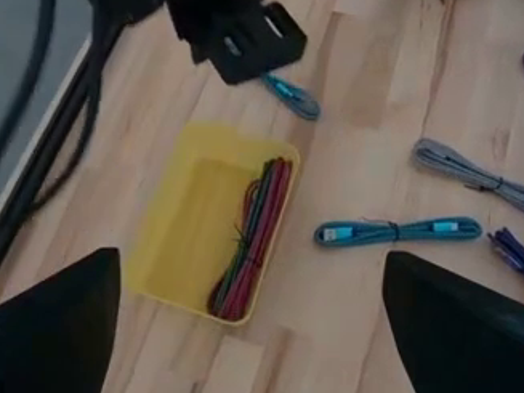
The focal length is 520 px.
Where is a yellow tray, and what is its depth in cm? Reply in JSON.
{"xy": [185, 247], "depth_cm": 55.2}
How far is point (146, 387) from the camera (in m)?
0.501
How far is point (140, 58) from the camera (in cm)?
65.3
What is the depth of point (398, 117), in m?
0.597
